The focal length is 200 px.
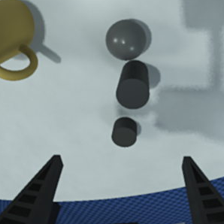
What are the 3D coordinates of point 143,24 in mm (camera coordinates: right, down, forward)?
(33, -95, 206)

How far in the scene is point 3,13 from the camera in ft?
0.548

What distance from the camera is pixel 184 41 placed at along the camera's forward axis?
0.208m

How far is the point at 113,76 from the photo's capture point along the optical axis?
0.242 meters

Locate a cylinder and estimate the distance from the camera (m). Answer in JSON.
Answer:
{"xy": [133, 85], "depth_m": 0.180}

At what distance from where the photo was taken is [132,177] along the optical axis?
0.331 meters

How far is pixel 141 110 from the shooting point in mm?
261

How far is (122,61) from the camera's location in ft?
0.760

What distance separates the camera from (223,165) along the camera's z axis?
0.297m

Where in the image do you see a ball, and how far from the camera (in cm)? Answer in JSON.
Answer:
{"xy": [126, 40], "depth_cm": 17.7}

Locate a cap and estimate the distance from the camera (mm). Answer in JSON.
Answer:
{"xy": [124, 132], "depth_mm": 253}

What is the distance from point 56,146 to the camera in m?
0.316
